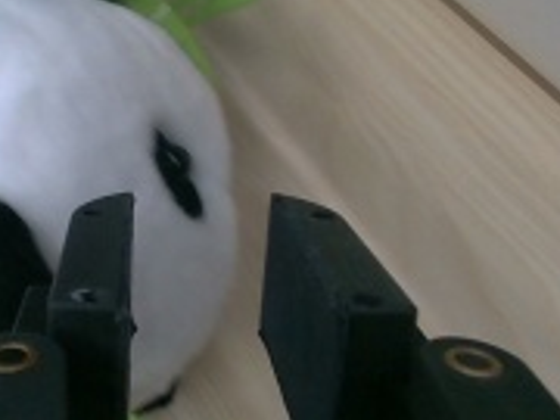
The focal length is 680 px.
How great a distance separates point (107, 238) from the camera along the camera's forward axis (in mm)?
87

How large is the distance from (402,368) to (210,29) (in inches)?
9.57

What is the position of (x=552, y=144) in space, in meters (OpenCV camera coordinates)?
(0.094, -0.024, 0.267)

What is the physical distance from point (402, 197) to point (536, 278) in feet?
0.165

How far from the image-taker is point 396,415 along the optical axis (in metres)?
0.079

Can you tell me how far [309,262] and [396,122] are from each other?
0.643 feet

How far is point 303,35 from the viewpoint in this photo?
0.958 ft

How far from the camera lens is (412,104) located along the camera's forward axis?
277 millimetres

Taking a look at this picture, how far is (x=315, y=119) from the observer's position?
276 millimetres

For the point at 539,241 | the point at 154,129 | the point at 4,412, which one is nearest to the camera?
the point at 4,412

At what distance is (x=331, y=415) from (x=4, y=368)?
0.036m

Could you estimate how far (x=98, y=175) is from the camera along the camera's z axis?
0.146 meters

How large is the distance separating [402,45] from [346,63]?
0.90 inches

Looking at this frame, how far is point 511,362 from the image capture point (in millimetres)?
74

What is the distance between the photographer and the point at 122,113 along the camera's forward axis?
6.01 inches

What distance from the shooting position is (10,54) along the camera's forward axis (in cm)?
13.6

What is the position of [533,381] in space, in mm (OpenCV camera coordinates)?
(24, 16, 72)

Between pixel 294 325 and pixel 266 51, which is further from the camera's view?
pixel 266 51

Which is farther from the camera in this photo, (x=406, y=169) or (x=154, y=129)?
(x=406, y=169)

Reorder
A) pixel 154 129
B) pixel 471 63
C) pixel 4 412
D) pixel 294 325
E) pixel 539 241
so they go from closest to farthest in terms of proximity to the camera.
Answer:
pixel 4 412 → pixel 294 325 → pixel 154 129 → pixel 539 241 → pixel 471 63

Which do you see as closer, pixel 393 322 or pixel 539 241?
pixel 393 322

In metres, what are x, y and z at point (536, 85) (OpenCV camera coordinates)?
(0.093, -0.047, 0.277)
